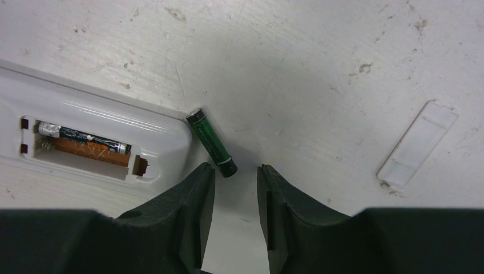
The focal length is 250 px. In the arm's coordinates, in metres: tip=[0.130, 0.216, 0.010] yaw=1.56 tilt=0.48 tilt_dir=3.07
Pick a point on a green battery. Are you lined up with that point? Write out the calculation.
Green battery: at (197, 119)
Where the gripper would land: (235, 167)
Gap right in the picture ~ -0.020 m
Gap up in the picture ~ 0.032 m
Picture right, in the arm's axes = (cos(yaw), sin(yaw)) = (cos(1.56), sin(1.56)) = (0.011, 1.000)
Picture up, in the arm's axes = (-sin(yaw), cos(yaw)) = (-1.000, 0.011)
Move = gap right * picture right + gap up * picture up = -0.020 * (0.011, 1.000) + 0.032 * (-1.000, 0.011) = (-0.032, -0.020) m
New position = tip + move = (0.130, 0.216) + (-0.032, -0.020) = (0.098, 0.196) m
Length of the move = sqrt((-0.032)**2 + (-0.020)**2) = 0.038 m
Lined up (within 0.02 m)? 0.038 >= 0.02, so no
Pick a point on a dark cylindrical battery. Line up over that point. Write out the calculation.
Dark cylindrical battery: at (49, 129)
Where the gripper would land: (235, 167)
Gap right in the picture ~ -0.090 m
Gap up in the picture ~ 0.031 m
Picture right, in the arm's axes = (cos(yaw), sin(yaw)) = (cos(1.56), sin(1.56)) = (0.011, 1.000)
Picture up, in the arm's axes = (-sin(yaw), cos(yaw)) = (-1.000, 0.011)
Move = gap right * picture right + gap up * picture up = -0.090 * (0.011, 1.000) + 0.031 * (-1.000, 0.011) = (-0.032, -0.090) m
New position = tip + move = (0.130, 0.216) + (-0.032, -0.090) = (0.098, 0.126) m
Length of the move = sqrt((-0.032)**2 + (-0.090)**2) = 0.096 m
Lined up already (within 0.02 m)? 0.096 >= 0.02, so no
